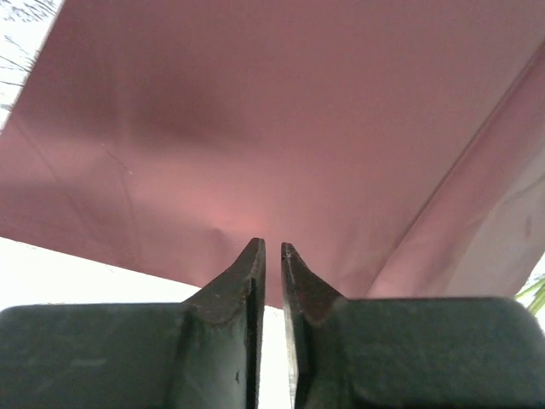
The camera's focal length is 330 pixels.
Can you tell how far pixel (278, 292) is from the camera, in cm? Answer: 24.8
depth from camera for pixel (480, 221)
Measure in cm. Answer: 32.7
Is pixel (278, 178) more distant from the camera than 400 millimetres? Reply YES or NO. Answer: NO
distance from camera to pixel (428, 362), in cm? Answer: 3.0
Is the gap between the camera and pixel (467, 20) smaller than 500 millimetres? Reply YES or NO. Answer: YES
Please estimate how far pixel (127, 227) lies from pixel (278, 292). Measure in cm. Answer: 12.1
